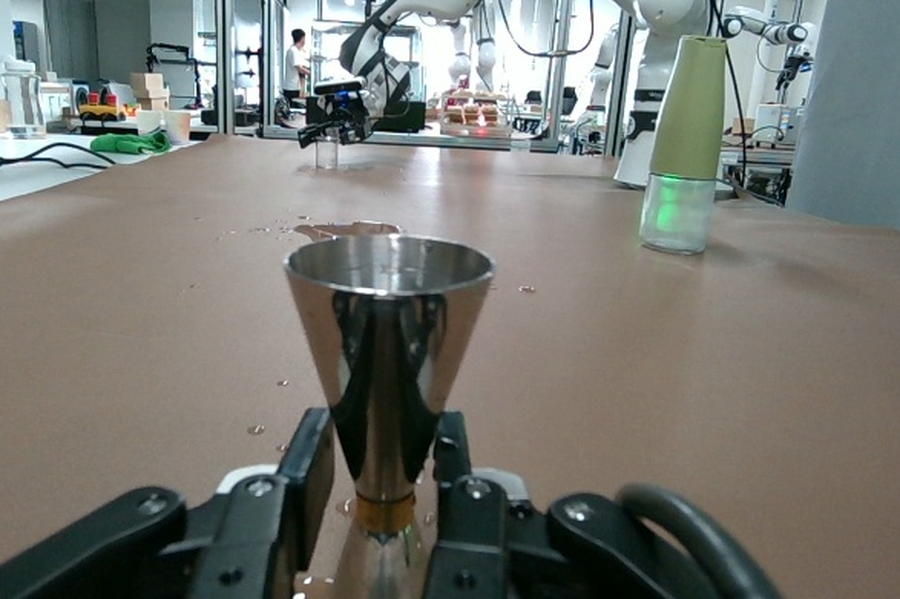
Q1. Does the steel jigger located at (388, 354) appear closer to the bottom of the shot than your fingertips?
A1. no

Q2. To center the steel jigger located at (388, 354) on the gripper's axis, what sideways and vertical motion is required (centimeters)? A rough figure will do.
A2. right: 0 / up: 4

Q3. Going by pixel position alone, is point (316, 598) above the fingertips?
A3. no

